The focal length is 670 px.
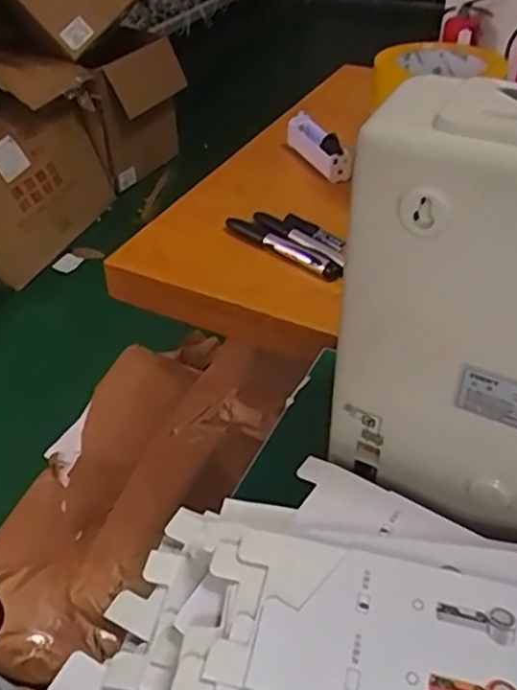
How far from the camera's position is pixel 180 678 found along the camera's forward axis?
274 millimetres

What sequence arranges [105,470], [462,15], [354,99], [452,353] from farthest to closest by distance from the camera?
[462,15] > [105,470] > [354,99] > [452,353]

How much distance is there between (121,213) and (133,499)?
135.7 cm

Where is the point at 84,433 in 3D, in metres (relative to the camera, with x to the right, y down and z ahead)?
(-0.326, 0.166, 1.259)

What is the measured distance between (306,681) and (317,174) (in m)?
0.56

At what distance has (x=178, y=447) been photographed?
1039mm

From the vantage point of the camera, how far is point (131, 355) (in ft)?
4.52

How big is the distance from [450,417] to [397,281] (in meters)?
0.09

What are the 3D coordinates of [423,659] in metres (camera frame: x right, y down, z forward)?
(0.064, 0.123, 0.269)

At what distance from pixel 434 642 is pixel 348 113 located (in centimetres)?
85.8

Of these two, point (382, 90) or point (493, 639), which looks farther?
point (382, 90)

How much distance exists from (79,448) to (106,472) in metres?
0.11

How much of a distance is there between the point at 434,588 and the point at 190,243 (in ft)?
1.35

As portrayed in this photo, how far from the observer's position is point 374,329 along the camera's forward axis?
415mm

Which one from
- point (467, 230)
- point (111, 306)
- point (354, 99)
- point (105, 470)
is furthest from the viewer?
point (111, 306)

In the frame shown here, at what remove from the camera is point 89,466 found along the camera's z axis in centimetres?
118.8

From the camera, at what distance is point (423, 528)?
1.101 feet

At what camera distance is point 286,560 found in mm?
303

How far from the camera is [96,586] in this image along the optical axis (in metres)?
0.82

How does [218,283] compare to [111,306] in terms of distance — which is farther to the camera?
[111,306]

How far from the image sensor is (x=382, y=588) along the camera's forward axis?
29.0cm

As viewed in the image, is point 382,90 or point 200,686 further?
point 382,90

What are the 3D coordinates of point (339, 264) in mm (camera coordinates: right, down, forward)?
(69, -69, 572)
